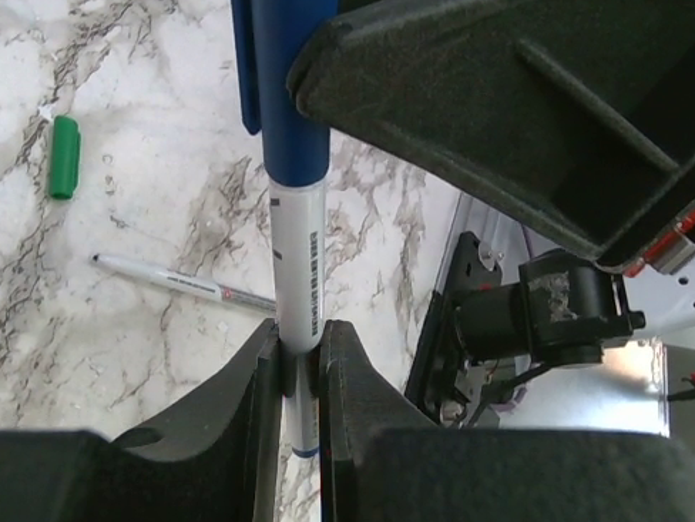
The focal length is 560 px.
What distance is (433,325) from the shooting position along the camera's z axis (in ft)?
1.59

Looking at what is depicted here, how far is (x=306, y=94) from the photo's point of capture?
0.08 metres

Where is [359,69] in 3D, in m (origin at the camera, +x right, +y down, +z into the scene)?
(0.002, -0.026, 0.076)

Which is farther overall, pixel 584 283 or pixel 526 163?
pixel 584 283

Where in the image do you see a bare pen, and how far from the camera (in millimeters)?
[185,284], 309 millimeters

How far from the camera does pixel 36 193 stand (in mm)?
268

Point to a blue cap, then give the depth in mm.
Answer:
[286,42], 74 mm

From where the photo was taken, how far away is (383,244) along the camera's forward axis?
1.522ft

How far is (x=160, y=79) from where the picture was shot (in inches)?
13.30

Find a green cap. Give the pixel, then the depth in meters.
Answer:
(63, 156), 0.273 meters

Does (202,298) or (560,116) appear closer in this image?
(560,116)

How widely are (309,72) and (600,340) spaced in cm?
38.0

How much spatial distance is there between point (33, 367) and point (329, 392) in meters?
0.21

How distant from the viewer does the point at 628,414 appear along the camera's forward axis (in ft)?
2.56

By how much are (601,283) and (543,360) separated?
73 millimetres

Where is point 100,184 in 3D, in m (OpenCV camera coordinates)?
(-0.132, -0.041, 0.293)

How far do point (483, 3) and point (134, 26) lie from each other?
0.31 m

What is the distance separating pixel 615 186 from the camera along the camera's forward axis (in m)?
0.12

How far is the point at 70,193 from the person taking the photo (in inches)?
10.69

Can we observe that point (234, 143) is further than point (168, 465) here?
Yes
